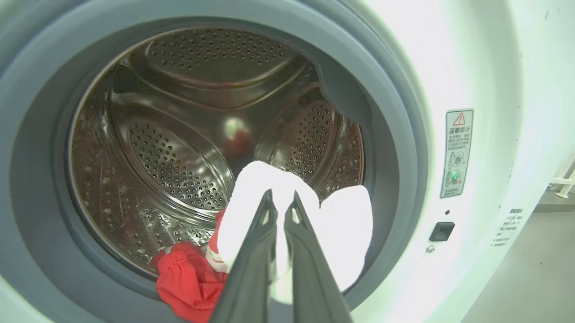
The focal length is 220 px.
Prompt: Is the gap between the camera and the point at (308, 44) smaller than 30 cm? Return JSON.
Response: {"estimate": true}

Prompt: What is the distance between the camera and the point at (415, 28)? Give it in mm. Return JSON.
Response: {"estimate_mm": 139}

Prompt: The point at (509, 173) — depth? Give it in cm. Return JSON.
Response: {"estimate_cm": 18.5}

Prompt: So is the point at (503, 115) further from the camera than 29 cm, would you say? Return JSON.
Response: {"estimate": false}

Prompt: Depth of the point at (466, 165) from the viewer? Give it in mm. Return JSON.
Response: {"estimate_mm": 194}

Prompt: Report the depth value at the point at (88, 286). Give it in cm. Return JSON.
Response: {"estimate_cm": 19.5}

